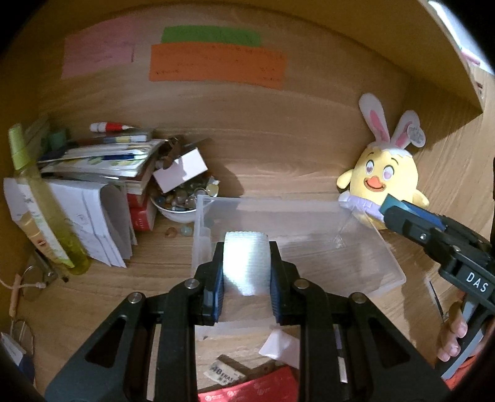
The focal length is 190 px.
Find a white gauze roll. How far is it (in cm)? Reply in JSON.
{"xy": [246, 250], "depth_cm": 9.4}
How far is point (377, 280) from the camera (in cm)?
21.5
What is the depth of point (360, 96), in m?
0.291
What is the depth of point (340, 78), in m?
0.266
